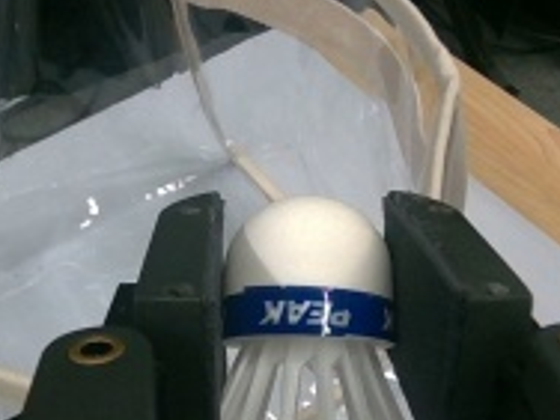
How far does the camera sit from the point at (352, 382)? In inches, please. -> 3.7 inches
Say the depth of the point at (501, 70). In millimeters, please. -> 1527 millimeters
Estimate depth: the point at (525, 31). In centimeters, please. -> 160.9 centimeters
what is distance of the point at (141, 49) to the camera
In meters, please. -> 0.421 meters
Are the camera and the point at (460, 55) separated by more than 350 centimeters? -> no
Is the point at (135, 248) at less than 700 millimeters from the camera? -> yes
